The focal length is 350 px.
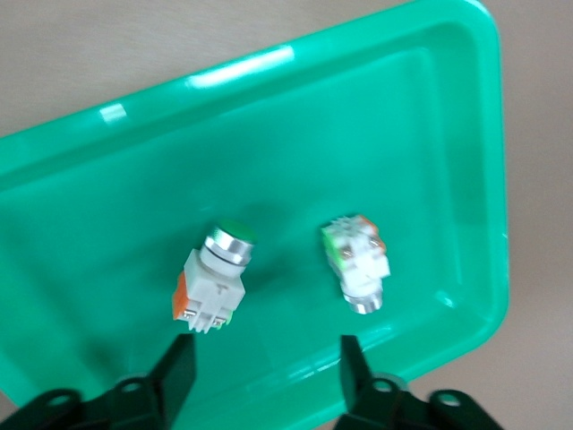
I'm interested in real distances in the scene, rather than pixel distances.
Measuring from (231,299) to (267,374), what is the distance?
11.3 centimetres

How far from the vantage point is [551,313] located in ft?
1.134

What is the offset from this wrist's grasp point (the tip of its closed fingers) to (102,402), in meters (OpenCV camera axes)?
(-0.050, -0.003, -0.054)

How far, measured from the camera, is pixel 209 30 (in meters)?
0.183

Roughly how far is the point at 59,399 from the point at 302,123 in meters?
0.175

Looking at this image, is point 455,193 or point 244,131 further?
point 455,193

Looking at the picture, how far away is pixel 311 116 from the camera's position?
212 millimetres

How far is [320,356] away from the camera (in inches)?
11.18

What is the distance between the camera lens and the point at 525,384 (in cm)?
37.7

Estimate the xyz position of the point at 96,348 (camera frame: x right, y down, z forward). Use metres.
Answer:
(-0.127, 0.085, 0.227)

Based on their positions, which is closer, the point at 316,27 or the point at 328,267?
the point at 316,27

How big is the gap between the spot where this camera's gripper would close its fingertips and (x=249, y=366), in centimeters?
11.9

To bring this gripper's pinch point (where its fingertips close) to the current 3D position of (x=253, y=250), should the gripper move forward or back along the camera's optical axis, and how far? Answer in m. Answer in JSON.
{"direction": "forward", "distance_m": 0.070}

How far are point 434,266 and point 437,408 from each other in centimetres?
19.9

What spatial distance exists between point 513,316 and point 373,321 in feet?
0.504

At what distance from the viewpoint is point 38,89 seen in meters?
0.172

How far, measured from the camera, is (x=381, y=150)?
23.3 centimetres

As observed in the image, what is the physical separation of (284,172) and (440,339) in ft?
0.642

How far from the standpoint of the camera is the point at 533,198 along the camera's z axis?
0.938ft

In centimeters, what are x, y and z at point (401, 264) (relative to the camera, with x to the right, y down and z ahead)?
(8.8, 3.6, 27.3)

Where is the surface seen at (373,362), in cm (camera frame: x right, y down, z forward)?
(7.0, 11.9, 28.6)

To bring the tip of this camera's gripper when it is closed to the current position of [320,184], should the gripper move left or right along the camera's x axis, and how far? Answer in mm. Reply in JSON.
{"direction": "right", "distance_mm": 31}

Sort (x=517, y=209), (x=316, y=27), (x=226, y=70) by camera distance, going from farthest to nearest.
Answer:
(x=517, y=209) > (x=316, y=27) > (x=226, y=70)

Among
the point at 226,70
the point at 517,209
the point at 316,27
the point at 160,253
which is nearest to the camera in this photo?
the point at 226,70

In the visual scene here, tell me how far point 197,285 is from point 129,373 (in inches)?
4.31

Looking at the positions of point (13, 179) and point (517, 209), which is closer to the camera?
point (13, 179)

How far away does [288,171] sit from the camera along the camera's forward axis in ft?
0.724
